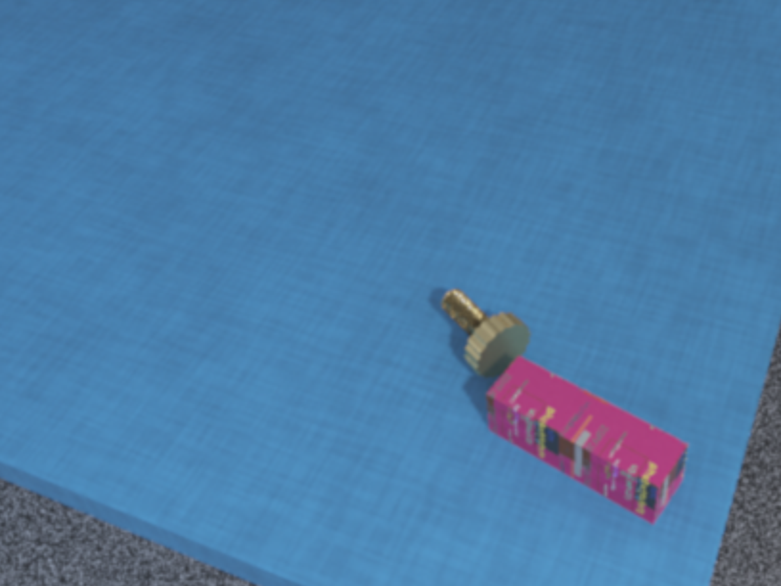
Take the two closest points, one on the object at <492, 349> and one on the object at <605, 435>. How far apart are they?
1.7 centimeters.
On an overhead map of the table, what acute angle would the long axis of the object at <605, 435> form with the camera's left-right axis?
39 degrees.
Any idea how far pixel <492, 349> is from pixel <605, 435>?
8.5 centimeters.
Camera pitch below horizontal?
47 degrees.
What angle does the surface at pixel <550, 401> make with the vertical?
90 degrees.
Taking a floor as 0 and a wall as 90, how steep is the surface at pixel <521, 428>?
90 degrees.
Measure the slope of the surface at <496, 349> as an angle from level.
89 degrees.
